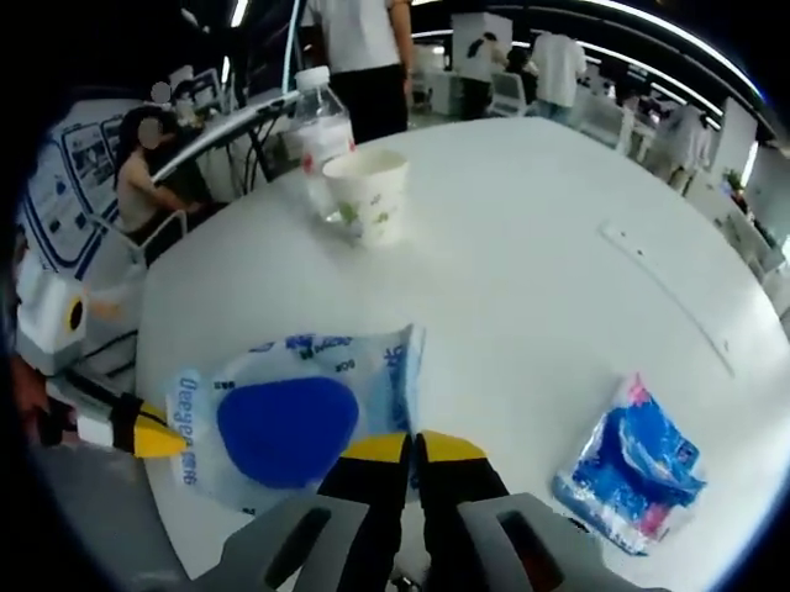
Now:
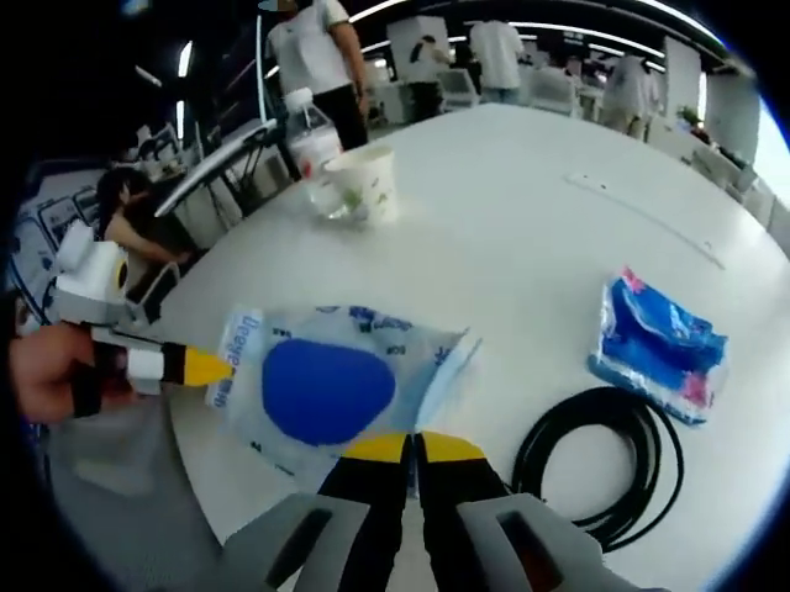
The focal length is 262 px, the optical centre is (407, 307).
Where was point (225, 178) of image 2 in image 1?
[252, 134]
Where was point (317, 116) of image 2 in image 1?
[331, 102]
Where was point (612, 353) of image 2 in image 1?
[582, 478]
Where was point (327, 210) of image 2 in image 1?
[325, 211]
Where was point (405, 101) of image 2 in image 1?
[453, 94]
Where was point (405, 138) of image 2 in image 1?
[438, 138]
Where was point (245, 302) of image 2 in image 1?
[219, 300]
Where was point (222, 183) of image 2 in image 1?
[247, 139]
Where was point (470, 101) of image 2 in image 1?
[517, 109]
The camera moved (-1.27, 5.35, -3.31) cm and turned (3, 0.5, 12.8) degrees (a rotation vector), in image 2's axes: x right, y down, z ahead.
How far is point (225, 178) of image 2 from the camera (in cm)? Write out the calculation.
Match in image 1: (252, 134)
Lens distortion: too large to triangulate
Estimated depth ≈ 106.8 cm
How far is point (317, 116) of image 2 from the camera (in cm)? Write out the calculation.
Match in image 1: (331, 102)
Lens distortion: too large to triangulate
Estimated depth ≈ 22.5 cm
